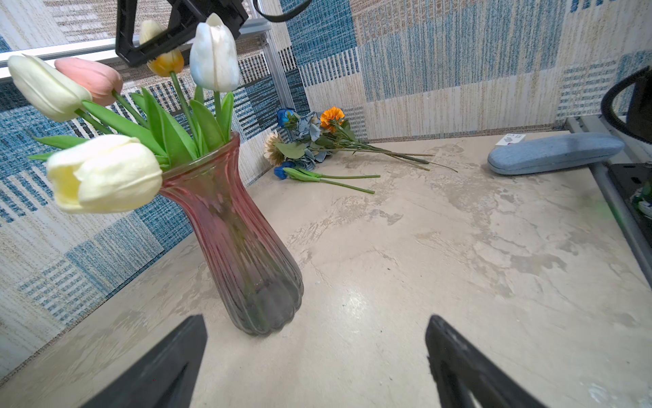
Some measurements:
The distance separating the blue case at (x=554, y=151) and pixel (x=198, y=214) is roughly 51.0 cm.
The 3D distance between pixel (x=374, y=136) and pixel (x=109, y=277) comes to 76.2 cm.
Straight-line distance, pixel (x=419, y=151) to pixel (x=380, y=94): 21.4 cm.
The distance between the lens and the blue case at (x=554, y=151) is 35.5 cm.
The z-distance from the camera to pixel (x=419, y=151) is 55.5 cm.
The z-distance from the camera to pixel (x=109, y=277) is 48.0 cm.
